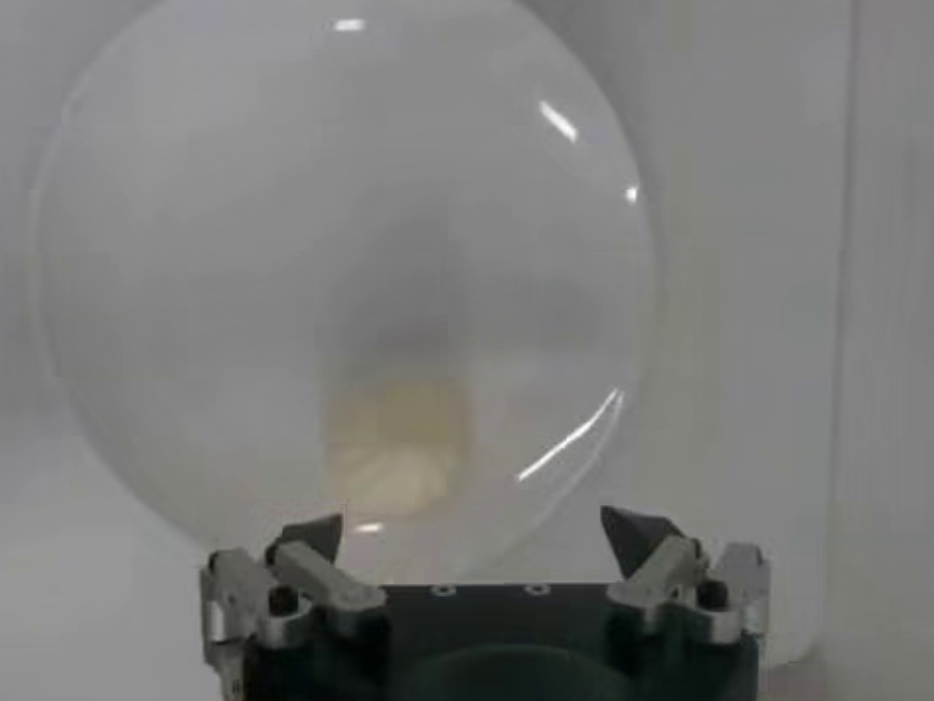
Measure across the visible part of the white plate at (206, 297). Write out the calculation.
Actual span ≈ 31.3 cm
Opposite edges: (44, 291), (650, 291)
Span in pixels = 650 − 44 = 606 px
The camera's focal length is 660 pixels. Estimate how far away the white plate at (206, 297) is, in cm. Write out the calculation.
Distance from the camera = focal length × actual span ÷ span in pixels = 660 × 31.3 ÷ 606 = 34.1 cm
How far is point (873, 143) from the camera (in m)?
0.42
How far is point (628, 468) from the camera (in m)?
0.40
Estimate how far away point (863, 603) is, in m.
0.44
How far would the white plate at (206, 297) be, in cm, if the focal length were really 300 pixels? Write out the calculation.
Distance from the camera = focal length × actual span ÷ span in pixels = 300 × 31.3 ÷ 606 = 15.5 cm
